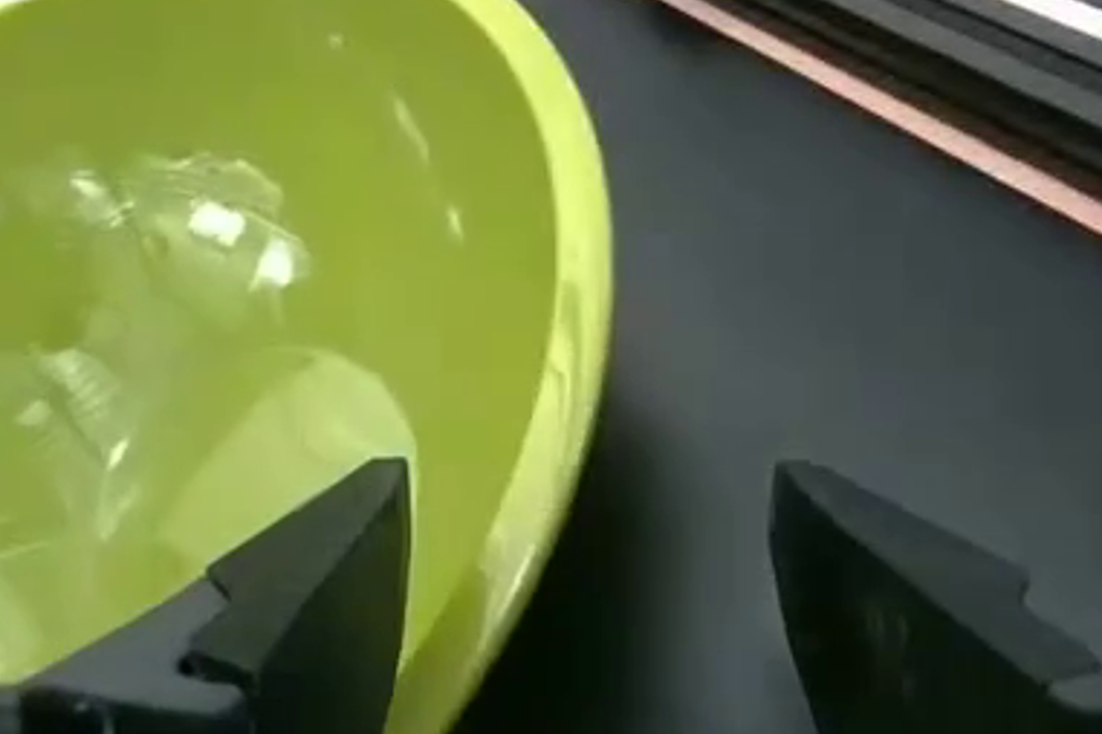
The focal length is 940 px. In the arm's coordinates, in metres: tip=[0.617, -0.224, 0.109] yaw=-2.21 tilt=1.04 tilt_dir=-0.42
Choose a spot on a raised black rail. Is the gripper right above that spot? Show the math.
Raised black rail: pixel (950, 79)
Where the gripper would land: (704, 698)
Error right in the picture ≈ 0.083 m
Error up in the picture ≈ 0.145 m
Picture right, in the arm's axes = (cos(yaw), sin(yaw)) = (cos(-2.21), sin(-2.21)) = (-0.597, -0.803)
Picture up, in the arm's axes = (-sin(yaw), cos(yaw)) = (0.803, -0.597)
Move = error right * picture right + error up * picture up = 0.083 * (-0.597, -0.803) + 0.145 * (0.803, -0.597) = (0.067, -0.153) m
Target = tip + move = (0.617, -0.224) + (0.067, -0.153) = (0.684, -0.377) m
Distance to move = sqrt(0.067^2 + (-0.153)^2) = 0.167 m
Lined up (within 0.02 m)? 0.167 >= 0.02, so no
